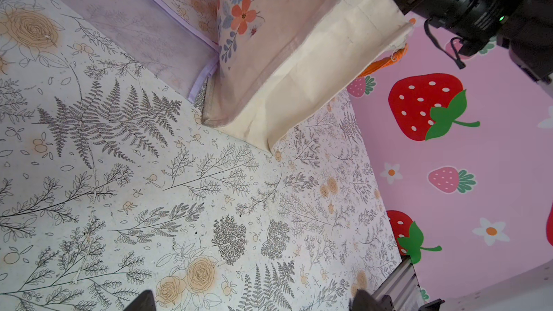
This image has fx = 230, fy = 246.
1. I'm aiming for the purple pouch at (133,18): left or right from here? Reply in plain English.
From the hand's current position, the purple pouch at (133,18) is to the left.
2. The purple pouch at (133,18) relative to the end effector axis, up/down, as seen from the wrist camera, in cm? Reply in plain English.
For the arm to point straight at the purple pouch at (133,18), its up/down shift in the gripper's own frame is 11.3 cm up.
3. What's the remaining forward stroke to the purple pouch at (133,18), in cm? Reply in plain English.
The forward distance from the fingertips along the tool axis to the purple pouch at (133,18) is 31.8 cm.
